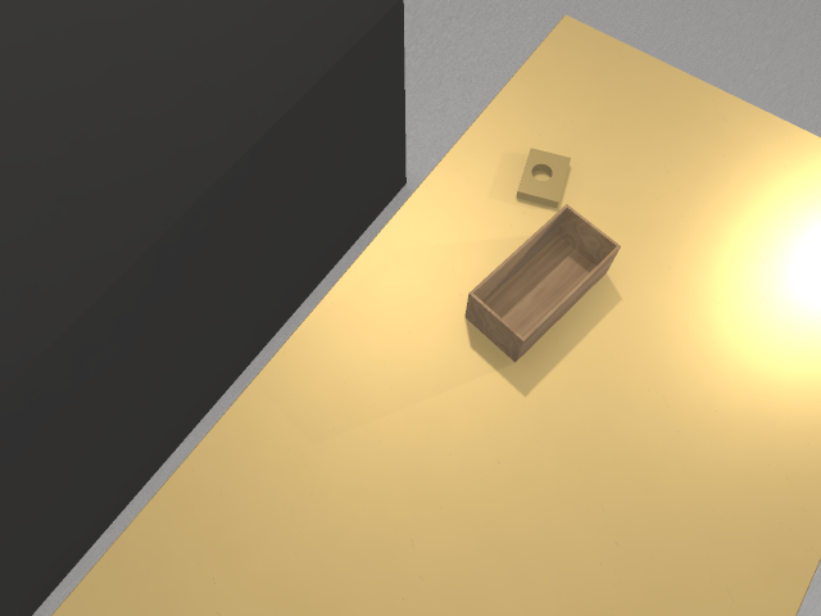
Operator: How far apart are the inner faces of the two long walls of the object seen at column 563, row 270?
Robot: 3.4 in
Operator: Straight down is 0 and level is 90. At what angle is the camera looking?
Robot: 25 deg
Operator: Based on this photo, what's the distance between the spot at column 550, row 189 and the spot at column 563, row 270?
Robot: 5.2 in
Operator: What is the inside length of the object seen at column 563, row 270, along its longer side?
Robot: 7.4 in
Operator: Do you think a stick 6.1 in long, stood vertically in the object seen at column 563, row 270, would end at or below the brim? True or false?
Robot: false
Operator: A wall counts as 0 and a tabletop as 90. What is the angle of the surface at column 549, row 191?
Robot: 89 deg
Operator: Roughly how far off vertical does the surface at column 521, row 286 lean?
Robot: 90 deg
